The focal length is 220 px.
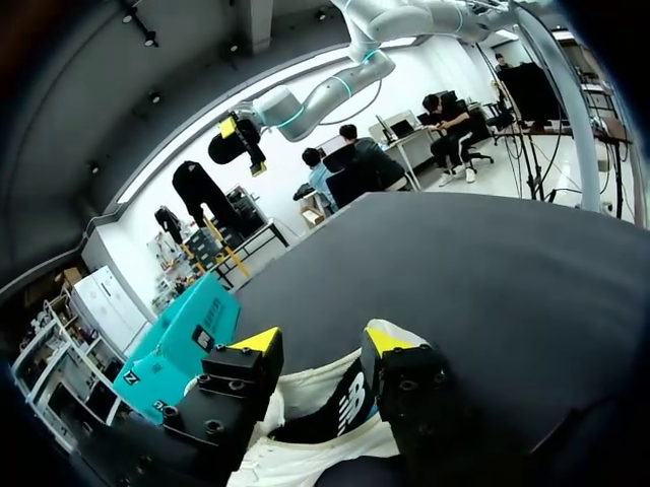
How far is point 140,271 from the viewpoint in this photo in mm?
2593

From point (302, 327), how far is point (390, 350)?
320mm

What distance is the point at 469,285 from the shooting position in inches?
9.12

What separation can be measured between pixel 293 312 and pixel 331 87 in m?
0.618

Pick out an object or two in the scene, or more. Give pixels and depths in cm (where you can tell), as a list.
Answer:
- teal shoebox (183, 335): 33.2 cm
- shoe (325, 432)

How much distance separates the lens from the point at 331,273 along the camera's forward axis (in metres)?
0.495

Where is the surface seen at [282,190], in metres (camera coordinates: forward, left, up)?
(3.038, 0.593, 0.861)

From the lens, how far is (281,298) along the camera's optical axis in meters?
0.533

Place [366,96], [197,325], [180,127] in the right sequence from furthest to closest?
1. [366,96]
2. [180,127]
3. [197,325]

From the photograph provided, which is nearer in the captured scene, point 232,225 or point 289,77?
point 232,225

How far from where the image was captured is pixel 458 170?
240.9 cm

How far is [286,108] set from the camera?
1.556ft

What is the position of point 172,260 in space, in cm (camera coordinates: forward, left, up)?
(284.8, 244.2, -18.5)

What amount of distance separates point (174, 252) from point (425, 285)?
3.597 meters

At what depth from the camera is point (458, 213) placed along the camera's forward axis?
1.243ft

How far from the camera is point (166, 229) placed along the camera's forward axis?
82.12 inches

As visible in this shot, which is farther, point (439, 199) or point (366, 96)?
point (366, 96)

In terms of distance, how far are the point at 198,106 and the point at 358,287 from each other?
3.290 metres
